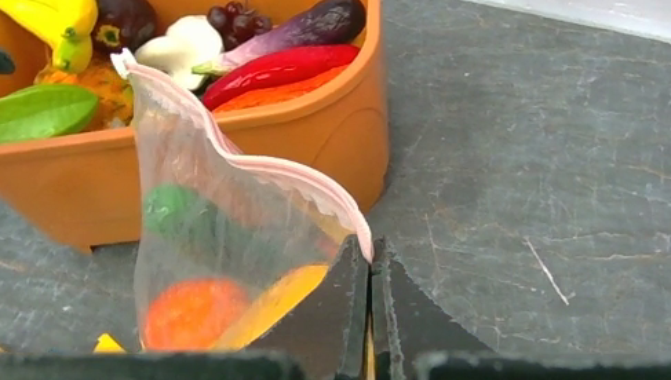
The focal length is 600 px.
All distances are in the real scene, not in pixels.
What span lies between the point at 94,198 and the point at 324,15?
24.7 centimetres

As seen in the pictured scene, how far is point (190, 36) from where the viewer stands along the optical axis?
0.611 m

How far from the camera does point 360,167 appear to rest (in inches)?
19.28

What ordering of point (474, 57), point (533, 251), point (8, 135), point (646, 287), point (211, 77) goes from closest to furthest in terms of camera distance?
point (646, 287), point (533, 251), point (8, 135), point (211, 77), point (474, 57)

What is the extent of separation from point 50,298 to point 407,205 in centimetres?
33.9

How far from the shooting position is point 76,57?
0.522 metres

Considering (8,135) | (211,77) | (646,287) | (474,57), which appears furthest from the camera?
(474,57)

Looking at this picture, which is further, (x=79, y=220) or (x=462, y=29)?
(x=462, y=29)

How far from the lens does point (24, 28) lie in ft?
2.006

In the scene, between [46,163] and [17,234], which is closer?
[46,163]

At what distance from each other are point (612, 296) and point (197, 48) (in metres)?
0.445

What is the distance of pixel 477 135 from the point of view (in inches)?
22.59

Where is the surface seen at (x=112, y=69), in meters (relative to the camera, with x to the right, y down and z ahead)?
(-0.216, -0.118, 0.594)

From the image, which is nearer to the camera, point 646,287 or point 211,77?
point 646,287

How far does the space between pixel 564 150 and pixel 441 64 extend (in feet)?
0.599

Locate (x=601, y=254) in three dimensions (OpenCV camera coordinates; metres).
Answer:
(0.213, 0.051, 0.463)

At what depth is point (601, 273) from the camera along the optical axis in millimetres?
451

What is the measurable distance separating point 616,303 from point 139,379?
0.463m

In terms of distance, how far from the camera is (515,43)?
649mm

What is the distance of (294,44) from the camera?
0.532 m

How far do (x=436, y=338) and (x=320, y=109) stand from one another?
339 millimetres

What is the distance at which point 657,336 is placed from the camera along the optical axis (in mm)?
411

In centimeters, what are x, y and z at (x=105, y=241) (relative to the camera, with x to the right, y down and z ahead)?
(-21.1, 4.7, 56.6)
